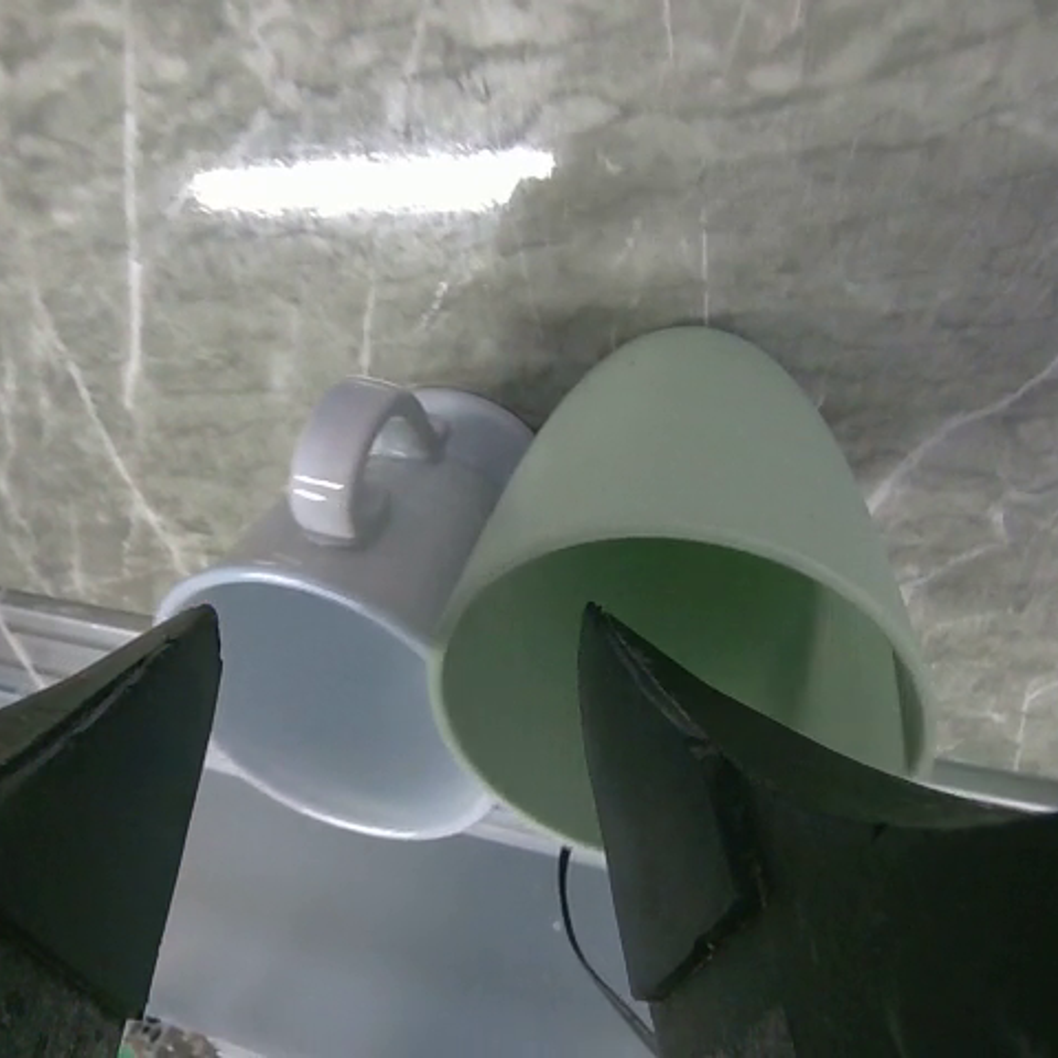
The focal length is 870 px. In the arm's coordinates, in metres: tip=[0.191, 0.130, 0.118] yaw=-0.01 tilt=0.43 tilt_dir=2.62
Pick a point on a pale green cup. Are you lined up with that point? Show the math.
Pale green cup: at (684, 497)
Where the gripper would land: (558, 359)
Offset right in the image ≈ 0.042 m
Offset up in the image ≈ 0.033 m, ignoring height (the point only appears below the landing spot because of the viewpoint)
Image right, in the arm's axes = (cos(yaw), sin(yaw)) = (cos(-0.01), sin(-0.01)) = (1.000, -0.010)
Image up, in the arm's axes = (-sin(yaw), cos(yaw)) = (0.010, 1.000)
Move = offset right · image right + offset up · image up = 0.042 · (1.000, -0.010) + 0.033 · (0.010, 1.000) = (0.042, 0.033) m
New position = tip + move = (0.191, 0.130) + (0.042, 0.033) = (0.233, 0.163) m
Length of the move = √(0.042² + 0.033²) = 0.053 m
Lined up (within 0.02 m)? 0.053 ≥ 0.02, so no
